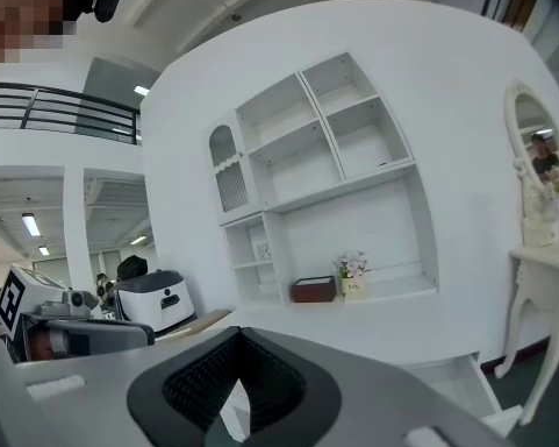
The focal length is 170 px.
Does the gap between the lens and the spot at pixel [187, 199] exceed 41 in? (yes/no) Yes
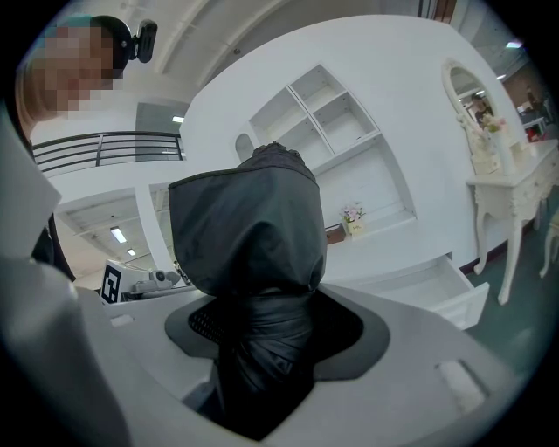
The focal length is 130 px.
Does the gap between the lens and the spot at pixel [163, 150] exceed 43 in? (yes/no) Yes
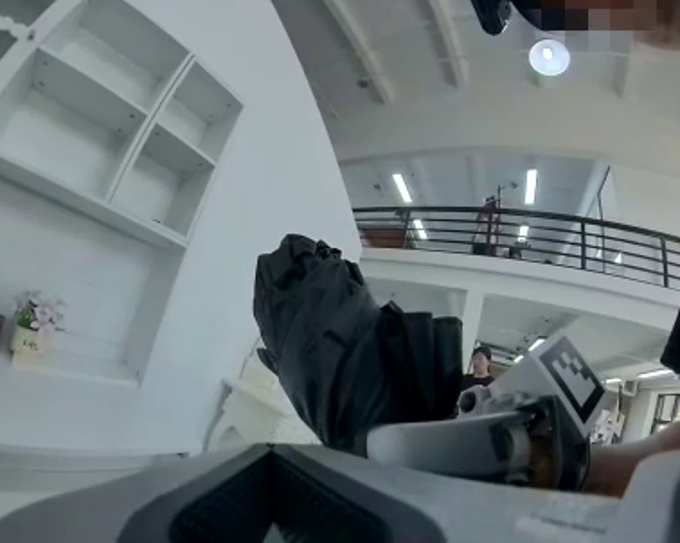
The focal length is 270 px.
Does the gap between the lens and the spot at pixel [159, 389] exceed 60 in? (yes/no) No
